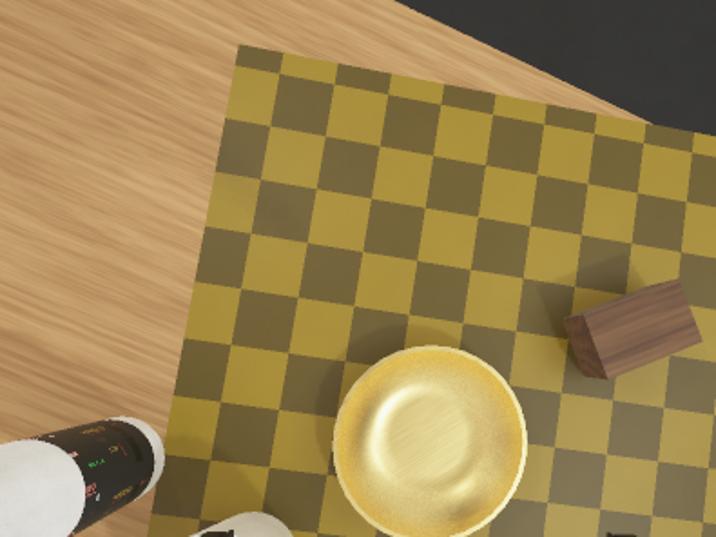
How far away from the viewer does the bottle at pixel <17, 501> sit? 23.9cm
Tell me the distance from the camera to the bowl at pixel <430, 445>. 34.2cm
Checking: how far is the block at pixel <631, 331> from my camera right now? 30.8cm
what is distance of the surface at <42, 501> to the camera 24.6cm
From where this photo was taken, how far away is the surface at <189, 291>? 37.7cm
Which one is more distant from the lens: the surface at <715, 69> or the surface at <517, 514>? The surface at <715, 69>
